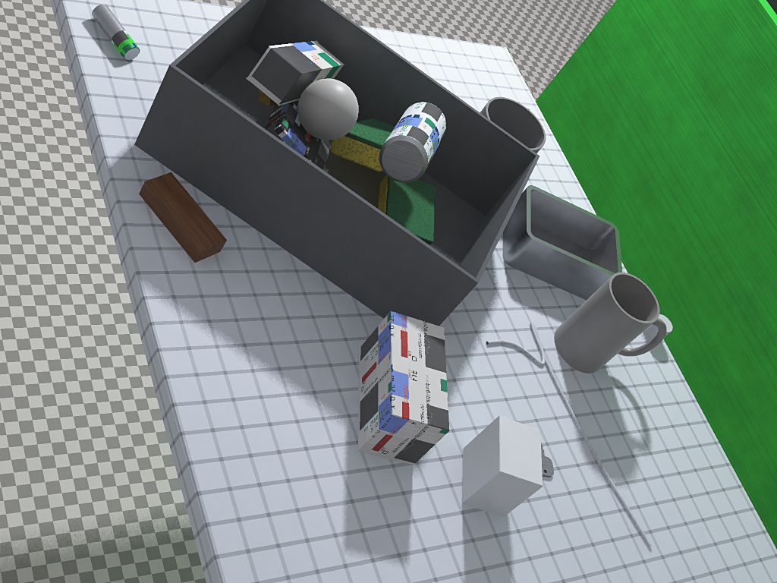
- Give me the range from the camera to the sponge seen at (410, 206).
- 1.2m
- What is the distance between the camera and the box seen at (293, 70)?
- 1.1m
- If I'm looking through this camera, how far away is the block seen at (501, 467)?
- 1.0m
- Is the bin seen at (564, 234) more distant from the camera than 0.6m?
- yes
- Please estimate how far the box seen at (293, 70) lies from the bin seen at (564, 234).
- 0.5m
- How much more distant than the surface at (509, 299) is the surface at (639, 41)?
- 0.3m
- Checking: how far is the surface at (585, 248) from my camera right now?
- 1.4m
